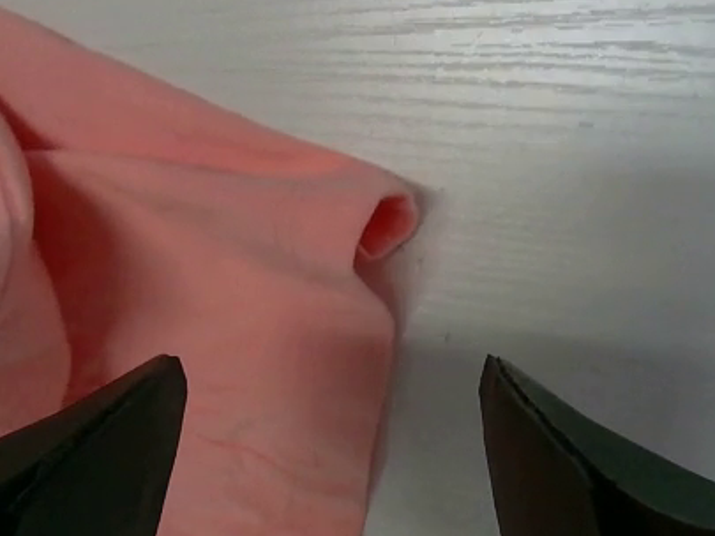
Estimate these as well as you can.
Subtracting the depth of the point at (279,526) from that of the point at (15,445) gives -13.1 cm.
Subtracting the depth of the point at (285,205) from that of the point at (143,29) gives 3.3 cm.
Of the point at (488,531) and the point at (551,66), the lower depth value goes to the point at (551,66).
